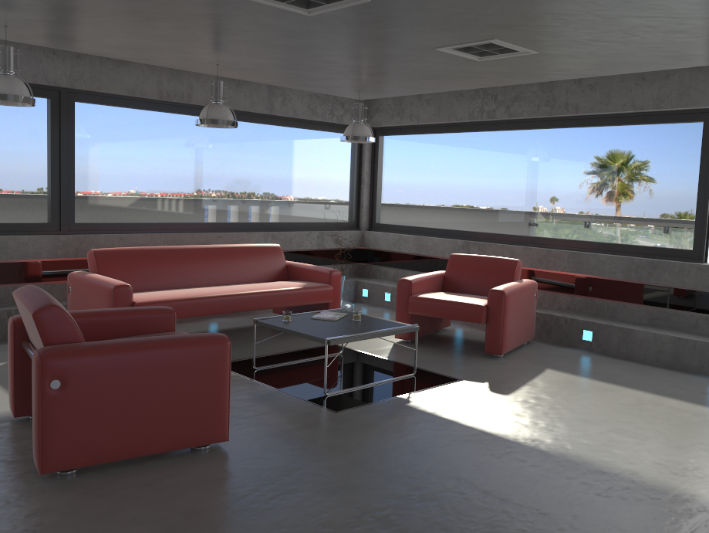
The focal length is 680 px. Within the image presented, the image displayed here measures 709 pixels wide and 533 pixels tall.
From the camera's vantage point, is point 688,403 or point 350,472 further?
point 688,403

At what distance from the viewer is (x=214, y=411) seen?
3.96 meters

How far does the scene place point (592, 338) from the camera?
697 cm

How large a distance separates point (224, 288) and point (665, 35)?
4451 millimetres

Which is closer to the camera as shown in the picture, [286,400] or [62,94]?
[286,400]

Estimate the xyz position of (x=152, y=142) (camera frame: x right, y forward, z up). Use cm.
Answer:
(-229, 777, 140)

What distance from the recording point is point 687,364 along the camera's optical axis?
20.7ft

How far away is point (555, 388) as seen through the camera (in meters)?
5.57

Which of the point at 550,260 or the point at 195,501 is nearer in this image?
the point at 195,501

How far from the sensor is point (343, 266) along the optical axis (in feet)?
32.1

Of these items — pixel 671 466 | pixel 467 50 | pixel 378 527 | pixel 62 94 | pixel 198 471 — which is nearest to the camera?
pixel 378 527

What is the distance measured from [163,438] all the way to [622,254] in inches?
208

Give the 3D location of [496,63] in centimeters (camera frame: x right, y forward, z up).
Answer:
(119, 569, 170)

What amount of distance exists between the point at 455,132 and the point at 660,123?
267cm

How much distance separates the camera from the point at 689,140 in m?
6.73

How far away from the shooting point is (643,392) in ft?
18.1

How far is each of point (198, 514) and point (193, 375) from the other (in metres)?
0.85

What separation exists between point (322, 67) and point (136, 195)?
2803 millimetres

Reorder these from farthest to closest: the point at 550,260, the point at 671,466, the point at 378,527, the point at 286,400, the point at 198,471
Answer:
the point at 550,260, the point at 286,400, the point at 671,466, the point at 198,471, the point at 378,527

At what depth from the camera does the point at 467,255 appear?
7.53 meters

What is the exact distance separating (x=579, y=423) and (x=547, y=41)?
2.68 m

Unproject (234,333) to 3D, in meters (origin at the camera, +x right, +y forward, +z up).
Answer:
(-1.26, 7.21, -0.70)

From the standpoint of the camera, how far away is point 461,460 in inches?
157
